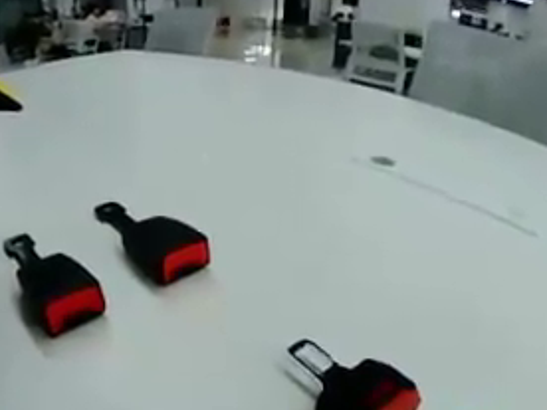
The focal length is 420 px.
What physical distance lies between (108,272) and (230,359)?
13.8 centimetres

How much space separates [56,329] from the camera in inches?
9.72

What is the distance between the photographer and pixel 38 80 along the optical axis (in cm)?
119.1

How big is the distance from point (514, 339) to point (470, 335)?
0.044m

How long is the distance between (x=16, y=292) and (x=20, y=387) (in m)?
0.105

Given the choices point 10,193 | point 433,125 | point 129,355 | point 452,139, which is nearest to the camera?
point 129,355

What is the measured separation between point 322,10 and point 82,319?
6.342 meters

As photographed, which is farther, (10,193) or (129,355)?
(10,193)

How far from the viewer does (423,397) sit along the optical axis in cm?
24.0

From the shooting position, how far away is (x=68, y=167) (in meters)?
0.521

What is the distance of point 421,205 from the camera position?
0.507 meters

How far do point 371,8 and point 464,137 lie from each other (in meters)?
4.549

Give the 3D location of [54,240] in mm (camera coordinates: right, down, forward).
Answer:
(-209, 32, 361)

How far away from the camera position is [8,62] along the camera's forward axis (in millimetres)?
4842

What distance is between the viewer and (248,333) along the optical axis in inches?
11.04

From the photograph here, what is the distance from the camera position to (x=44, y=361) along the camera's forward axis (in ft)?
0.755

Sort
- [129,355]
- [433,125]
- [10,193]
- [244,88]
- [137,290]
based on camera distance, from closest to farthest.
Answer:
[129,355], [137,290], [10,193], [433,125], [244,88]

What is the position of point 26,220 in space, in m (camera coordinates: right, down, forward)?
(-0.260, 0.013, 0.389)

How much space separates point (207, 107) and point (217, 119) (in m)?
0.100

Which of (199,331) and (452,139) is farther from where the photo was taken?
(452,139)

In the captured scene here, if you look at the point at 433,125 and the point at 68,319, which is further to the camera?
the point at 433,125

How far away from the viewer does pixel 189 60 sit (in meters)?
1.503

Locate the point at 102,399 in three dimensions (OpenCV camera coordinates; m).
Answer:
(-0.099, 0.115, 0.213)
